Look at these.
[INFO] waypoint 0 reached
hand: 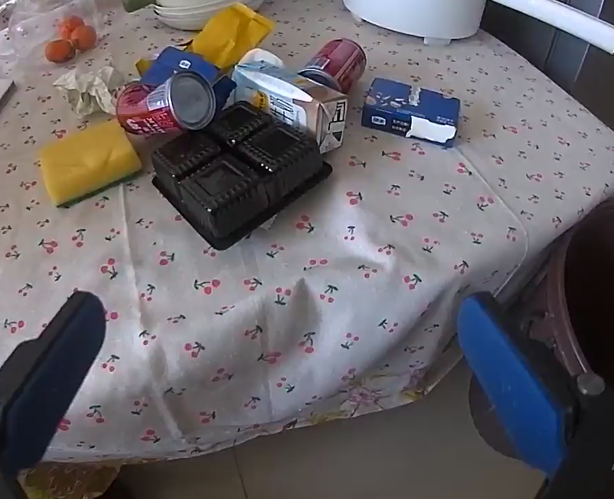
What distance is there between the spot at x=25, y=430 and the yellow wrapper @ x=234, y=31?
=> 17.0 inches
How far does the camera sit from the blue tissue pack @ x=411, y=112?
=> 14.1 inches
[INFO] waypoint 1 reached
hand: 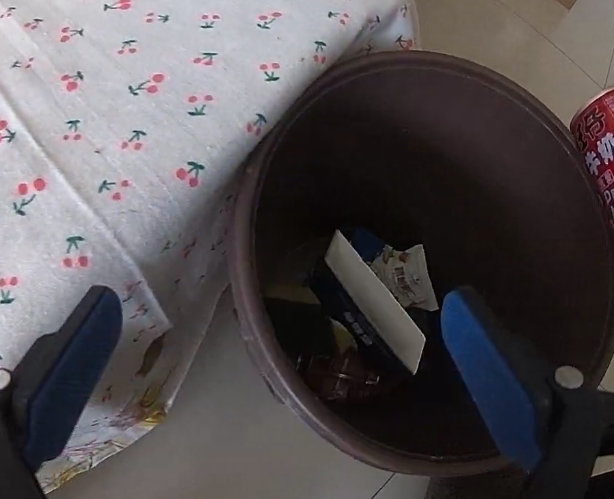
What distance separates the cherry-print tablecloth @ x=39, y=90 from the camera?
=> 6.5 inches
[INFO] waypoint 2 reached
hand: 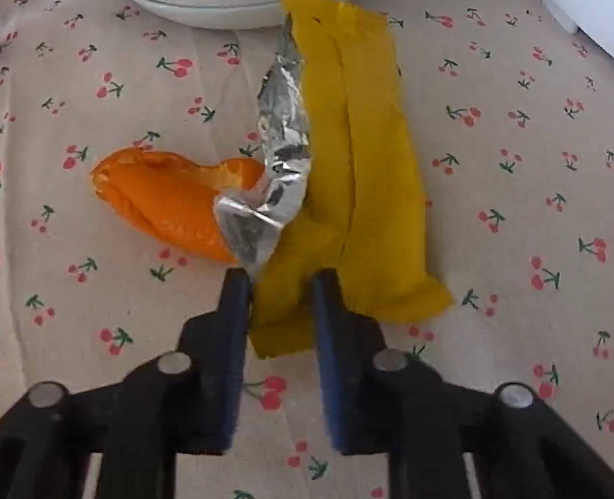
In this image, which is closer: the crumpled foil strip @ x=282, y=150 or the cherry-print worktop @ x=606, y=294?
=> the crumpled foil strip
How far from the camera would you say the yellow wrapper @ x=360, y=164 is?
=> 4.7 inches
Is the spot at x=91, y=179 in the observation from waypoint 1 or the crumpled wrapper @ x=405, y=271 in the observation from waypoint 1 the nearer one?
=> the spot at x=91, y=179 in the observation from waypoint 1
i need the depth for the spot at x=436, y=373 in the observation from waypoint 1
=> 15.7 inches
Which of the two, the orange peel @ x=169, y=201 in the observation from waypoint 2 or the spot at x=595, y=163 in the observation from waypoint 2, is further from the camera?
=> the spot at x=595, y=163 in the observation from waypoint 2
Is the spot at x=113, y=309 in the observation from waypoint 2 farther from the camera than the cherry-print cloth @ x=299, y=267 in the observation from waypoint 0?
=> no
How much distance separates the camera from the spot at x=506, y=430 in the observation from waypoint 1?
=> 3.1 inches
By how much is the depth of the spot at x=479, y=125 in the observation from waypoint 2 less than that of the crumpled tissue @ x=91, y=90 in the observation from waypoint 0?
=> 7.1 inches
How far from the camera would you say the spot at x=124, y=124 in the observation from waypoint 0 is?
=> 13.0 inches
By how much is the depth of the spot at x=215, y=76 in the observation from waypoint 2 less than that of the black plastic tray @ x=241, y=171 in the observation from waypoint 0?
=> 4.3 inches
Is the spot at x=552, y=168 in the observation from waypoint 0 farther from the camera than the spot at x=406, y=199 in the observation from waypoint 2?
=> yes
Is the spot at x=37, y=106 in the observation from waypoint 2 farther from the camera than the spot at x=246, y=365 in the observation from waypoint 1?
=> no
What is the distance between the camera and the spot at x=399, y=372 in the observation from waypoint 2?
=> 3.2 inches
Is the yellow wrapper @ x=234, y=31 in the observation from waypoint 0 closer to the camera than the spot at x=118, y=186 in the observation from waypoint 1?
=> no
